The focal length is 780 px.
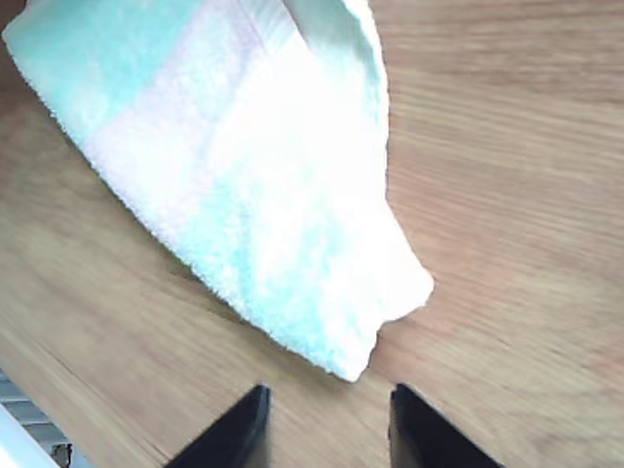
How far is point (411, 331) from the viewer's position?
0.204 meters

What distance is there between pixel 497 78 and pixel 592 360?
0.235 ft

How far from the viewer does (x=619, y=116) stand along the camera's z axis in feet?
0.553

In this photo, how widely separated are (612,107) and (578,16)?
0.024m

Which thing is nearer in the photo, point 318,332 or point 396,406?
point 396,406

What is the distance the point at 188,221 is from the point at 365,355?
0.093 m

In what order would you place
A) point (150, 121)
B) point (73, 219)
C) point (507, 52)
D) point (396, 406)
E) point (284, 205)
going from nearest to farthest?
1. point (396, 406)
2. point (507, 52)
3. point (284, 205)
4. point (150, 121)
5. point (73, 219)

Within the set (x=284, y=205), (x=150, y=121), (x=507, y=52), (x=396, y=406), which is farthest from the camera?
(x=150, y=121)

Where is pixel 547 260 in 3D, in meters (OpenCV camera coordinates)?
(0.054, 0.006, 0.178)

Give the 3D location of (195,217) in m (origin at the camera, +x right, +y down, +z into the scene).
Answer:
(-0.038, -0.005, 0.255)

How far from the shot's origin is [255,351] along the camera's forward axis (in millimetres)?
249

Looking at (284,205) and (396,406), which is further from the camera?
(284,205)

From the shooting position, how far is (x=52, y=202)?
0.361 m

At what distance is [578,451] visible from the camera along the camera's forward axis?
0.550ft

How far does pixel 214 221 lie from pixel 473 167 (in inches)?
3.52

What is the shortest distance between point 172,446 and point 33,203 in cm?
15.8

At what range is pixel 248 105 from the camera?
0.834ft

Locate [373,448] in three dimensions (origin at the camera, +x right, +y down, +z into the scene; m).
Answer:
(0.017, 0.058, 0.209)

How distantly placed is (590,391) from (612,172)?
1.86 inches

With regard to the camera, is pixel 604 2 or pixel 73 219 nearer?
pixel 604 2

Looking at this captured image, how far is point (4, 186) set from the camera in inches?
15.83

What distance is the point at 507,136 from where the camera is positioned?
18.8 centimetres

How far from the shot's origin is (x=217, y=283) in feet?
0.772
